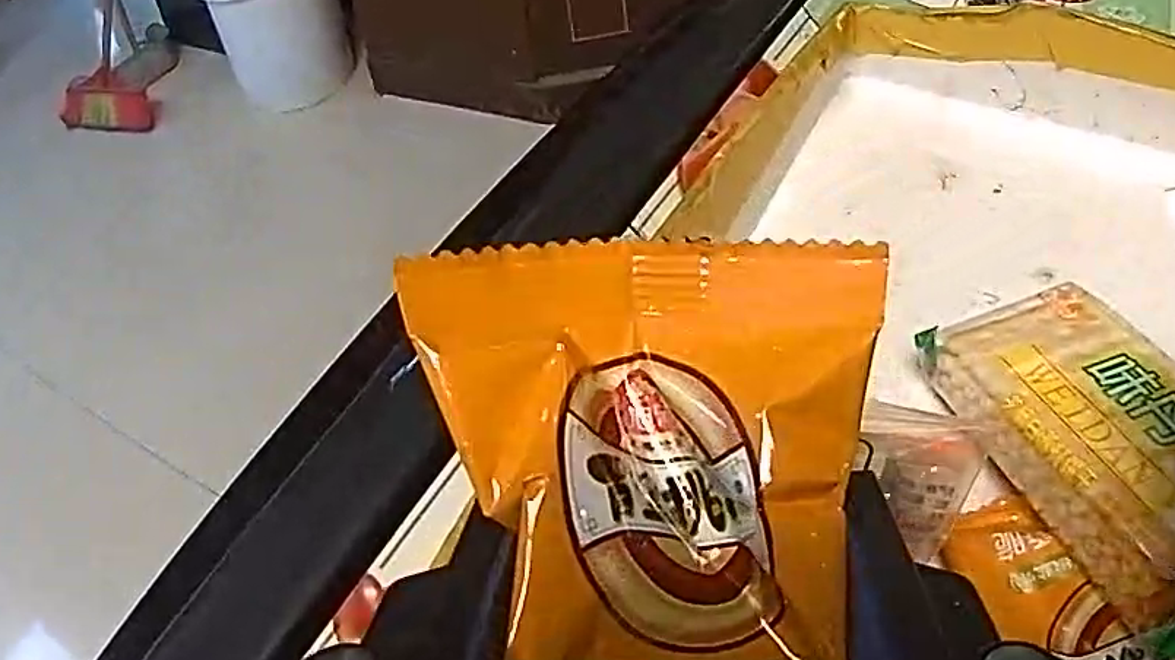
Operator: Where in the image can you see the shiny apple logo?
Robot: Not in frame.
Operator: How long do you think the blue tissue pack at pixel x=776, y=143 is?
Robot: Blue tissue pack not visible.
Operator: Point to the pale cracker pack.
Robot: x=1089, y=432
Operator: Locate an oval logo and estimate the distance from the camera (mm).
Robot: x=670, y=472, 103 millimetres
